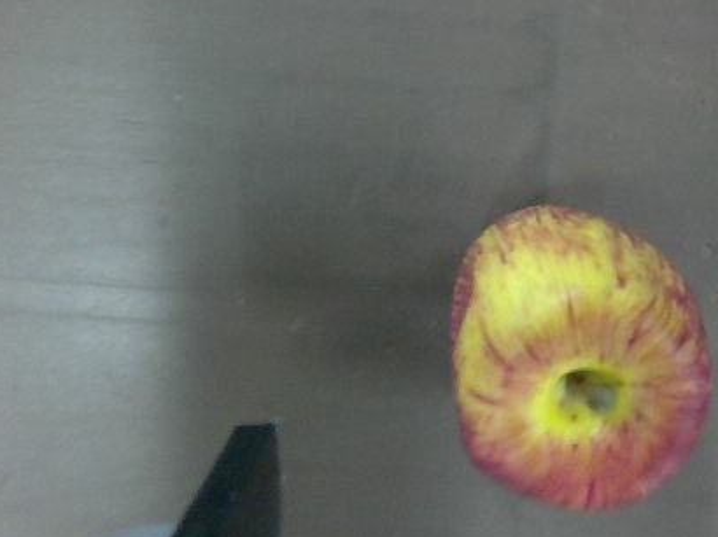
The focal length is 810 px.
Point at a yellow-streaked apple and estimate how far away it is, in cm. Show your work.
Location: (580, 338)
Edge pixels: (581, 212), (581, 508)
Size in the image = 508 - 212 = 296 px
Actual size ≈ 6.7 cm
Depth = focal length × actual size / size in the image = 810 × 6.7 / 296 = 18.3 cm
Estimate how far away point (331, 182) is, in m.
0.237
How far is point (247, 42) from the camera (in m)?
0.233
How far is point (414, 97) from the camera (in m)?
0.235
